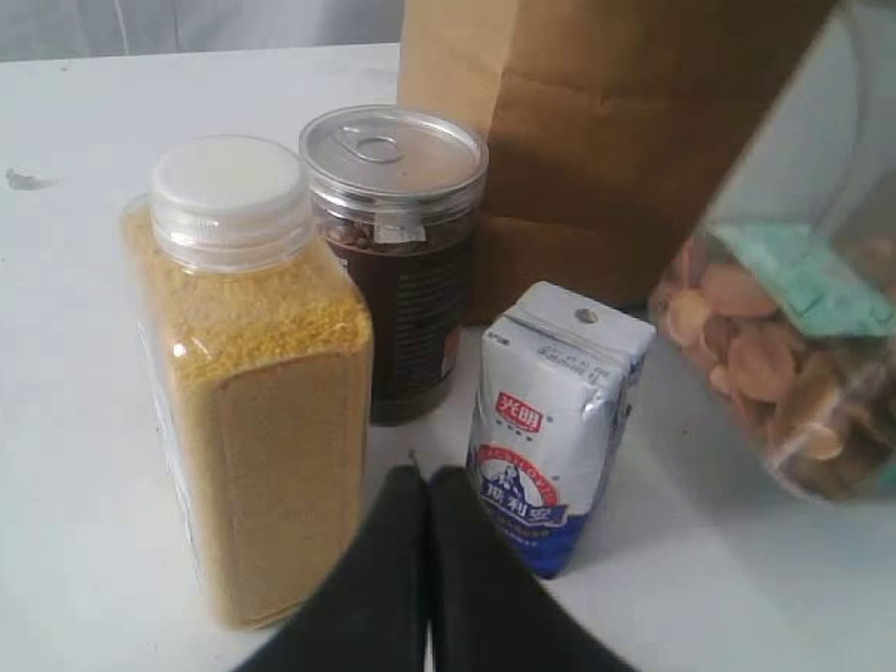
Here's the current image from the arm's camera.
1. Still short of the blue-white carton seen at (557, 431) after the jaws advance 60 mm straight ahead?
yes
2. In order to align with the blue-white carton, should the arm translate left or right?
My answer: right.
